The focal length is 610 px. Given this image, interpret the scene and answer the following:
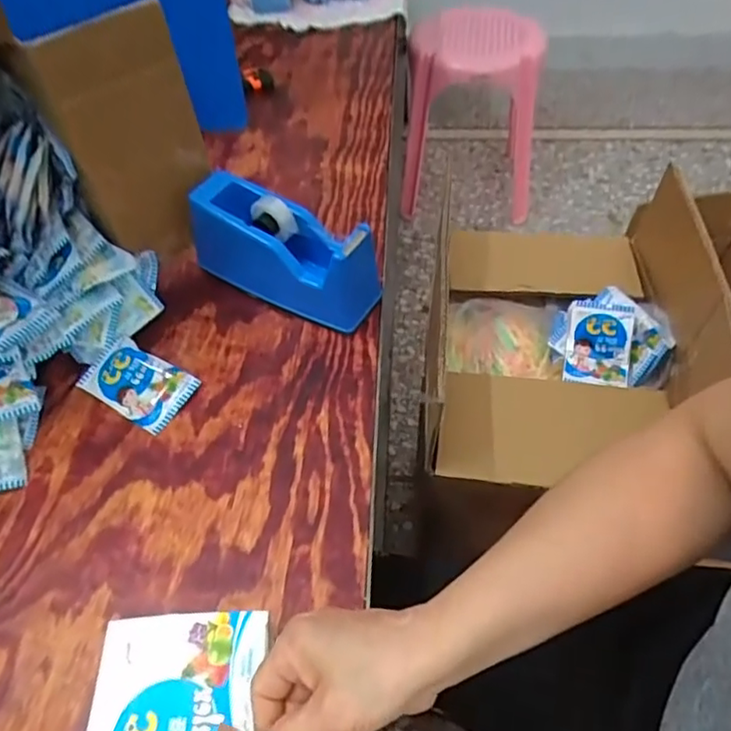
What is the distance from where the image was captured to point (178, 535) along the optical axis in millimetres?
503

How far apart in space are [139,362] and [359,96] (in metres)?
0.679

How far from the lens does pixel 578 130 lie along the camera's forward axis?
2.244m

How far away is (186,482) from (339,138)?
0.598 meters

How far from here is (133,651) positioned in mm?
379

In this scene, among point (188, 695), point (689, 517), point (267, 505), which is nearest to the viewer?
point (689, 517)

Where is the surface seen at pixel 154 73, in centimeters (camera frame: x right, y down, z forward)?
(-20.2, -28.0, 58.2)

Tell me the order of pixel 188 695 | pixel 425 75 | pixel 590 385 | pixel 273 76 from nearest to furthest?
pixel 188 695 < pixel 590 385 < pixel 273 76 < pixel 425 75

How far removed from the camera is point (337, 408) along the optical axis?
1.897 ft

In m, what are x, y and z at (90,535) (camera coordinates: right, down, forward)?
(-0.229, 0.142, 0.506)

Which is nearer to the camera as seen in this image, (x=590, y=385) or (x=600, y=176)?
(x=590, y=385)

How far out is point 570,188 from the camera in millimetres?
1978

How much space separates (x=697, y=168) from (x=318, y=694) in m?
2.108

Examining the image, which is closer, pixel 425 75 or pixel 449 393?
pixel 449 393

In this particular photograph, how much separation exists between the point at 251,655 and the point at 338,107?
34.39 inches

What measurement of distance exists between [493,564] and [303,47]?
1.139 m

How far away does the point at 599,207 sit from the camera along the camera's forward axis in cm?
190.7

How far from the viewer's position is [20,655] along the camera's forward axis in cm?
45.1

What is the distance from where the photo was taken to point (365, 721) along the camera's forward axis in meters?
0.309

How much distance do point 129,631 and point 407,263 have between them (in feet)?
4.835

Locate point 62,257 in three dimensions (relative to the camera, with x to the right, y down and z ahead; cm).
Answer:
(-30.2, -10.8, 60.6)

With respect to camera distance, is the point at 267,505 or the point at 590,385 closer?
the point at 267,505

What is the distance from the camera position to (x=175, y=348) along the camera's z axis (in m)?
0.634
